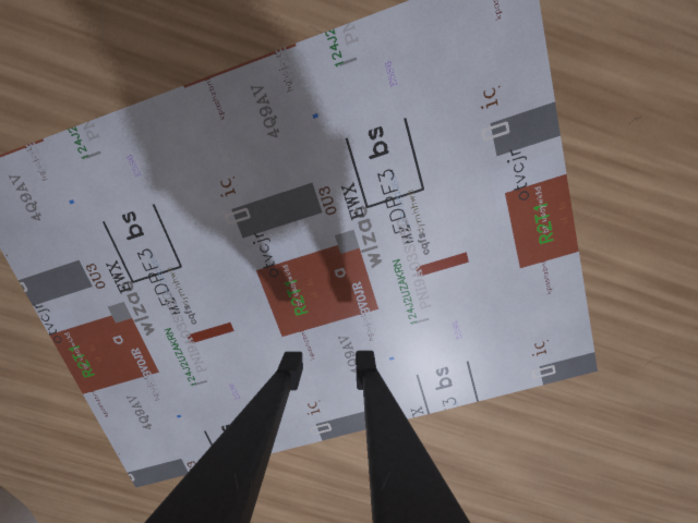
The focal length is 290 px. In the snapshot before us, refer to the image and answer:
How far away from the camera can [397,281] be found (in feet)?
0.51

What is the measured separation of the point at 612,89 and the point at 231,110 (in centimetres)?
18.1

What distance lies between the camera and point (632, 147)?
5.49 inches

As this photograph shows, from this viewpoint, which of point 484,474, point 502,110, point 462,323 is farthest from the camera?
point 484,474

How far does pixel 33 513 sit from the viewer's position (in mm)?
196

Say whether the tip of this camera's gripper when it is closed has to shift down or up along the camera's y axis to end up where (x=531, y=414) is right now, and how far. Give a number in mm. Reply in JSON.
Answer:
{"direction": "down", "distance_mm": 46}

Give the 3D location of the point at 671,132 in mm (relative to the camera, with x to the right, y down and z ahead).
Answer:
(155, -62, 138)

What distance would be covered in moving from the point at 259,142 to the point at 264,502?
224 mm

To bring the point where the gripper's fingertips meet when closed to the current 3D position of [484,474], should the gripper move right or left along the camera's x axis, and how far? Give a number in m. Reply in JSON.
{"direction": "right", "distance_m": 0.095}

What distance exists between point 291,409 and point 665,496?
0.24m

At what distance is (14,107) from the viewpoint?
0.465ft

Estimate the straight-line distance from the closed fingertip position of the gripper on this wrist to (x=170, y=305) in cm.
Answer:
9.9

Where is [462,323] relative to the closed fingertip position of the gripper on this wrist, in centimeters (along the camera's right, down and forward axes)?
(7.3, -1.1, 2.9)

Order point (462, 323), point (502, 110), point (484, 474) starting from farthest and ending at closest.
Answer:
1. point (484, 474)
2. point (462, 323)
3. point (502, 110)

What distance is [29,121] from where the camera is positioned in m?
0.14

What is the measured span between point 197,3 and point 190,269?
0.13 meters

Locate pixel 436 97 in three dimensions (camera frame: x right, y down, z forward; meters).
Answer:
(0.042, -0.078, 0.136)

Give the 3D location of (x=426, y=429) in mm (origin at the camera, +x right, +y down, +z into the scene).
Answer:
(48, 103, 175)

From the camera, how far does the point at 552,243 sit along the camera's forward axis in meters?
0.15

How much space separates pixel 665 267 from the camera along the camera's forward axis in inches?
5.95

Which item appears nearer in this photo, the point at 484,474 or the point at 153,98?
the point at 153,98

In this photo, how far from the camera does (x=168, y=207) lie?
15.0 cm

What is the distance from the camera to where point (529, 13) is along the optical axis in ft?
0.42

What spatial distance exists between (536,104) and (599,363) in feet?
0.48

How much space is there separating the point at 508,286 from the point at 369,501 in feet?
0.54

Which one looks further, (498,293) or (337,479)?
(337,479)
